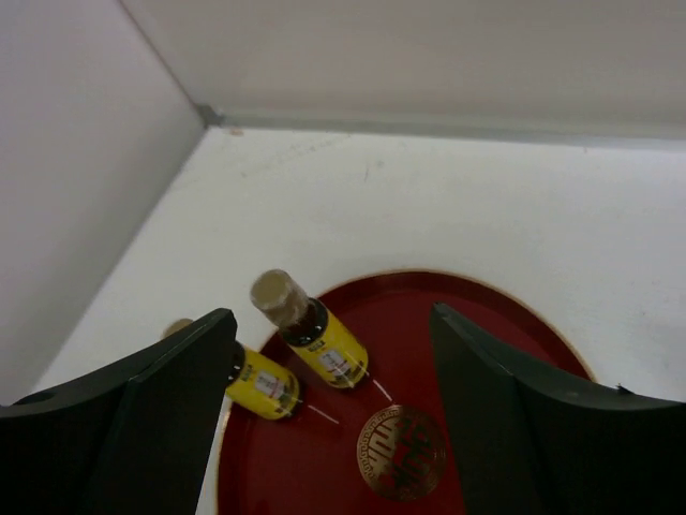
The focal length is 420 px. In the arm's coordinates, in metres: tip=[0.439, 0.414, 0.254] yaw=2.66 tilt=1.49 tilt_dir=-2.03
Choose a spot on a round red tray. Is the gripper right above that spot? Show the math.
Round red tray: pixel (294, 466)
Spot straight below the gripper: (428, 444)
Error right in the image: about -0.112 m
Error up in the image: about -0.008 m
Image right, in the arm's axes = (cos(yaw), sin(yaw)) = (cos(2.66), sin(2.66)) = (-0.886, 0.463)
Image up, in the arm's axes = (-sin(yaw), cos(yaw)) = (-0.463, -0.886)
Move = error right * image right + error up * image up = -0.112 * (-0.886, 0.463) + (-0.008) * (-0.463, -0.886) = (0.103, -0.045) m
New position = tip + move = (0.439, 0.414) + (0.103, -0.045) = (0.542, 0.369) m
Distance to move = sqrt(0.103^2 + (-0.045)^2) = 0.112 m
Lined up (within 0.02 m)? 0.112 >= 0.02, so no
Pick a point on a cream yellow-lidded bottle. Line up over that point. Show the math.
Cream yellow-lidded bottle: pixel (317, 337)
Spot straight below the gripper: (428, 444)
Error right in the image: about -0.051 m
Error up in the image: about 0.052 m
Image right, in the arm's axes = (cos(yaw), sin(yaw)) = (cos(2.66), sin(2.66)) = (-0.886, 0.463)
Image up, in the arm's axes = (-sin(yaw), cos(yaw)) = (-0.463, -0.886)
Move = error right * image right + error up * image up = -0.051 * (-0.886, 0.463) + 0.052 * (-0.463, -0.886) = (0.021, -0.070) m
New position = tip + move = (0.439, 0.414) + (0.021, -0.070) = (0.460, 0.344) m
Distance to move = sqrt(0.021^2 + (-0.070)^2) = 0.073 m
Lined up before the move (within 0.02 m)? 0.073 >= 0.02, so no
